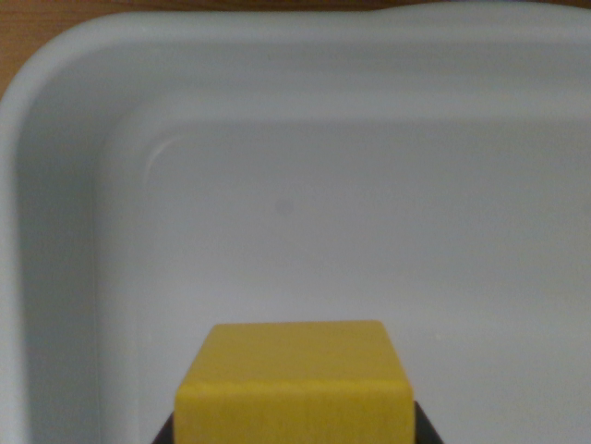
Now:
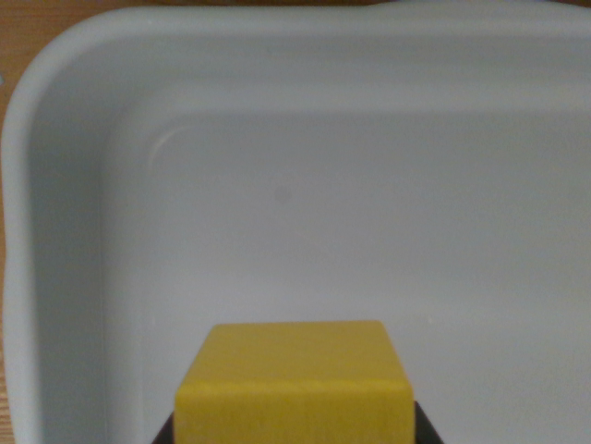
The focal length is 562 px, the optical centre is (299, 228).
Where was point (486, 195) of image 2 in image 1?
[493, 206]
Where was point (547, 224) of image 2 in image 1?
[556, 236]
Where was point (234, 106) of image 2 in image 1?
[232, 115]
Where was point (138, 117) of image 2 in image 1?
[132, 126]
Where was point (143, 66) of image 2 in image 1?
[138, 73]
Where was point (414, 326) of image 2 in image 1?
[419, 342]
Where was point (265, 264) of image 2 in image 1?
[265, 277]
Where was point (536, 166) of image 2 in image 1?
[544, 176]
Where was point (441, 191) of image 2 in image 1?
[447, 203]
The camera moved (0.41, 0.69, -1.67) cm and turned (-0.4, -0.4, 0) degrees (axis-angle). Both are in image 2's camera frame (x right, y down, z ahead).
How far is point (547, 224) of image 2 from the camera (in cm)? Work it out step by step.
Match in image 1: (556, 236)
Lens distortion: small
Without the rotation = (556, 236) rotated by (0.4, 0.4, 0) degrees = (561, 232)
Parallax in x = 561 − 547 = 14 px
Pixels from centre = 561 − 299 = 262 px
Depth = (focal length × move right − pixels from centre × move ahead) ÷ parallax = (562 × 0.41 − 262 × (-1.67)) ÷ 14 = (230.42 − (-437.54)) ÷ 14 = 667.96 ÷ 14 = 47.7 cm
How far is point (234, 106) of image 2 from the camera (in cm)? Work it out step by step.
Match in image 1: (232, 115)
Lens distortion: small
Without the rotation = (232, 115) rotated by (0.4, 0.4, 0) degrees = (236, 111)
Parallax in y = 111 − 106 = 5 px, too small to triangulate
Depth by eye ≈ 45.7 cm
